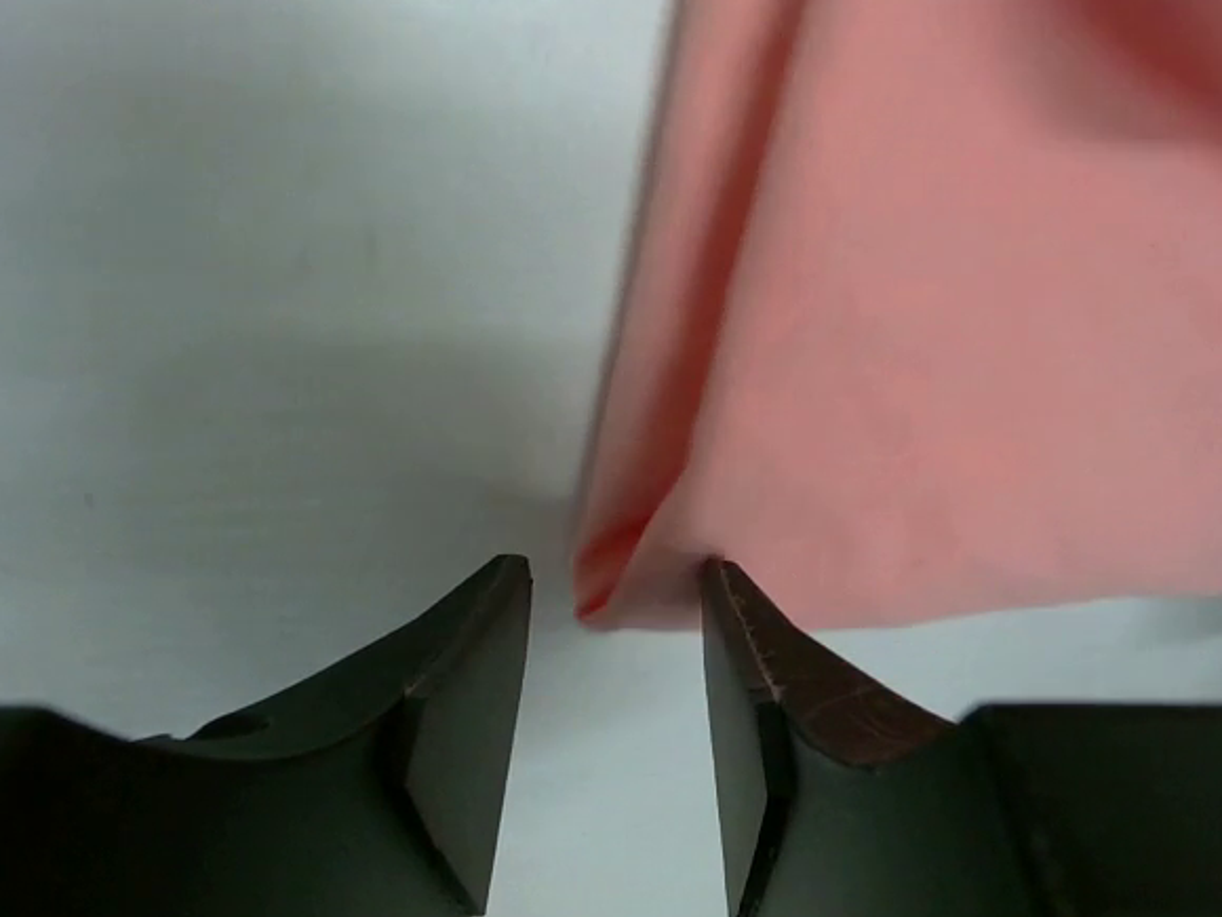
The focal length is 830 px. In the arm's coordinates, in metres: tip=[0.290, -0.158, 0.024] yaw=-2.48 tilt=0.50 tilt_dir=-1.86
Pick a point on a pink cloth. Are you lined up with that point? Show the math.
Pink cloth: pixel (978, 334)
Spot straight below the gripper: (584, 533)
Gap right in the image ≈ 0.087 m
Gap up in the image ≈ 0.027 m
Image right, in the arm's axes = (cos(yaw), sin(yaw)) = (cos(-2.48), sin(-2.48)) = (-0.789, -0.614)
Image up, in the arm's axes = (-sin(yaw), cos(yaw)) = (0.614, -0.789)
Move = gap right × image right + gap up × image up = 0.087 × (-0.789, -0.614) + 0.027 × (0.614, -0.789) = (-0.052, -0.075) m
Target = tip + move = (0.290, -0.158) + (-0.052, -0.075) = (0.238, -0.233) m
Distance to move = √((-0.052)² + (-0.075)²) = 0.091 m
Lined up (within 0.02 m)? 0.091 ≥ 0.02, so no
